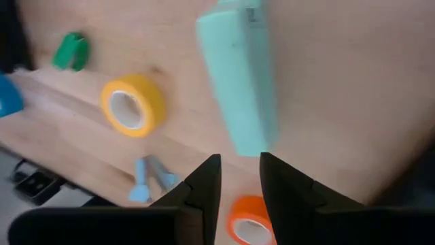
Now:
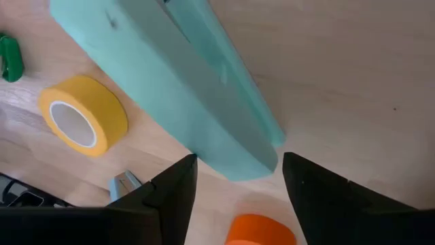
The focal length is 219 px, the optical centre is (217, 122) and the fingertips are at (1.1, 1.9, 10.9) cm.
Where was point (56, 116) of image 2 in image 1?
[114, 101]
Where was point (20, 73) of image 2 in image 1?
[82, 66]
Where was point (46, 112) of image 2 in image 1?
[107, 98]
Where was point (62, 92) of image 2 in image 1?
[128, 84]
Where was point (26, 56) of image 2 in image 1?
[92, 53]
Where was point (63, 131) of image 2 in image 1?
[114, 114]
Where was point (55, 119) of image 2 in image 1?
[112, 104]
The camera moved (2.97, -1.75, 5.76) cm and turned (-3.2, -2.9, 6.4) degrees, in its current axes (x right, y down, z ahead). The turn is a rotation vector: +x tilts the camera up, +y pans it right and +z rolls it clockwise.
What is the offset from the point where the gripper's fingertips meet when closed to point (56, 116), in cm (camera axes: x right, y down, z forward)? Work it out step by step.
Same point in image 1: (114, 101)
Lens distortion: small
Without the rotation = (114, 101) rotated by (3.2, 2.9, -6.4) degrees = (124, 100)
Parallax in x = 124 - 56 = 68 px
Pixels from centre = 124 - 217 = -93 px
Depth = (focal length · move right - pixels from centre · move ahead) / parallax = (219 · 2.97 - (-93) · 5.76) / 68 = (650.43 - (-535.68)) / 68 = 1186.11 / 68 = 17.4 cm
Right of the camera = (x - centre x) · depth / focal length = (56 - 217) · 17.4 / 219 = -12.8 cm
Down from the camera = (y - centre y) · depth / focal length = (116 - 122) · 17.4 / 219 = -0.5 cm
Offset = (right, down, depth) - fingertips = (-12.8, -0.5, 17.4) - (1.1, 1.9, 10.9) = (-13.9, -2.4, 6.5) cm
Between the fingers? no
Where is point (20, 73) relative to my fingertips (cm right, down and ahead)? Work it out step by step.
Same point in image 1: (82, 66)
Lens distortion: small
Without the rotation = (82, 66) rotated by (3.2, 2.9, -6.4) degrees = (89, 69)
Parallax in x = 89 - 20 = 69 px
Pixels from centre = 89 - 217 = -128 px
Depth = (focal length · move right - pixels from centre · move ahead) / parallax = (219 · 2.97 - (-128) · 5.76) / 69 = (650.43 - (-737.28)) / 69 = 1387.71 / 69 = 20.1 cm
Right of the camera ≈ -18.4 cm
Down from the camera ≈ -4.5 cm
Offset = (right, down, depth) - fingertips = (-18.4, -4.5, 20.1) - (1.1, 1.9, 10.9) = (-19.5, -6.4, 9.2) cm
Between the fingers? no
